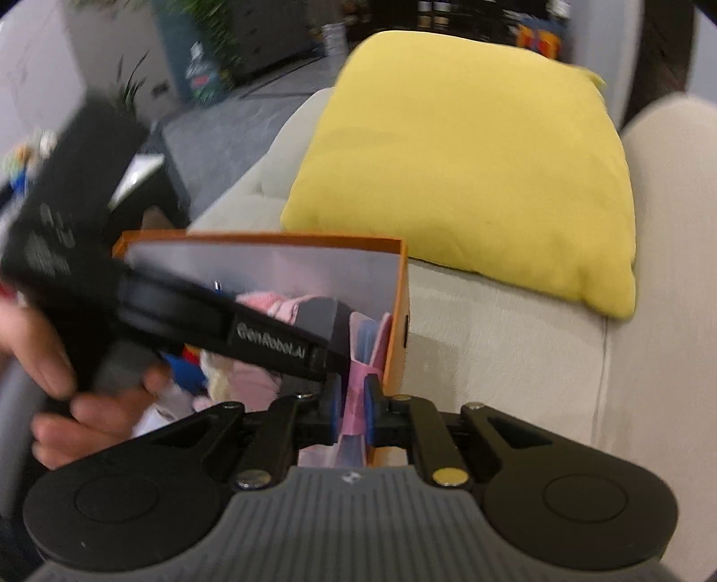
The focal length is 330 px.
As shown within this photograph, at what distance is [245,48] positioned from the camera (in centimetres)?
217.5

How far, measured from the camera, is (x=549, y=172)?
28.7 centimetres

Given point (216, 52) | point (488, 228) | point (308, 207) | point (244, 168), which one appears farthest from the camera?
point (216, 52)

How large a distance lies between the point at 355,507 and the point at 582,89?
515 mm

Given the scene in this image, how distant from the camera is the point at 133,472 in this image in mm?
50

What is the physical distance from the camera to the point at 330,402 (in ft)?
0.32

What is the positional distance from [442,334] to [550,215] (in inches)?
6.48

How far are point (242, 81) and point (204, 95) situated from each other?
43.8 centimetres

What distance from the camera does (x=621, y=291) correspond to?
0.27 m

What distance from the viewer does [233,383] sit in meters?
0.20

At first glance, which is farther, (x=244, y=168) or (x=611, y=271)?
(x=244, y=168)

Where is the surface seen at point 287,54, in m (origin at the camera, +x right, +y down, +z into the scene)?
(-0.699, -2.473, 2.635)

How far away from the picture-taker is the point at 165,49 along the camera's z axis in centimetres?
173.3

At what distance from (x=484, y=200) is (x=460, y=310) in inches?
4.58

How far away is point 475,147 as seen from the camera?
1.028 feet

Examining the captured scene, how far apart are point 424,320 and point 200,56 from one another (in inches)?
112.99

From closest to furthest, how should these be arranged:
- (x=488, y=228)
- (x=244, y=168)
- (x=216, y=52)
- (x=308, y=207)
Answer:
1. (x=488, y=228)
2. (x=308, y=207)
3. (x=244, y=168)
4. (x=216, y=52)

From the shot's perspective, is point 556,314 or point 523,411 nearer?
point 523,411

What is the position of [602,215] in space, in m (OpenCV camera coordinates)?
(0.252, -0.090, 0.273)

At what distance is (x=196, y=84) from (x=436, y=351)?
2.86 m

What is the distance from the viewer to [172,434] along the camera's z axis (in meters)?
0.07

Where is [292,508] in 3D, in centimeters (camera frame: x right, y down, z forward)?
(-1.1, 3.4, 4.8)

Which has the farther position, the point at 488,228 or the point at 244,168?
the point at 244,168
